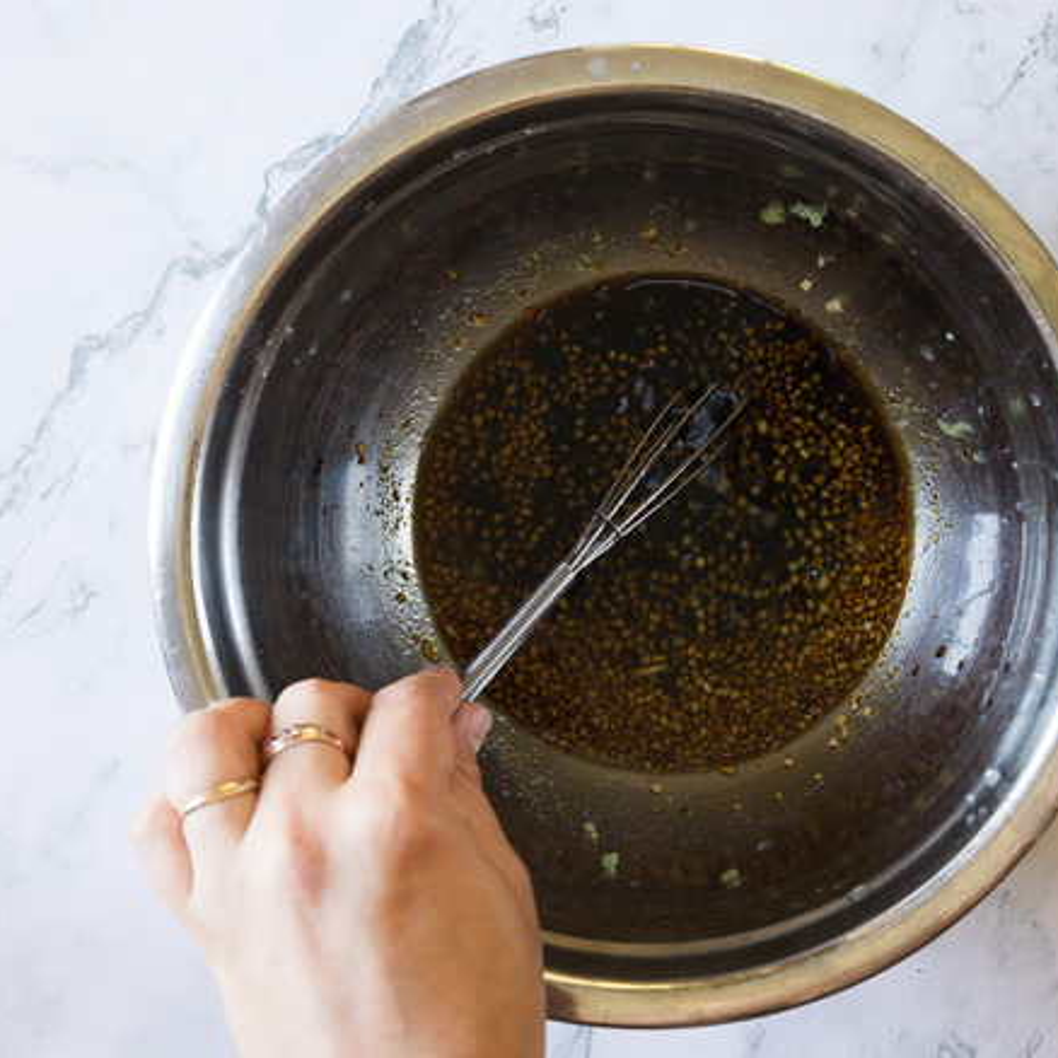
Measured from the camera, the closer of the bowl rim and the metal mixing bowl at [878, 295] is the bowl rim.
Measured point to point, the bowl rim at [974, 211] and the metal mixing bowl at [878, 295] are 86 mm apart.
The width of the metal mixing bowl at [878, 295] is 278 mm.
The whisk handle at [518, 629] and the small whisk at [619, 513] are 60 mm apart.
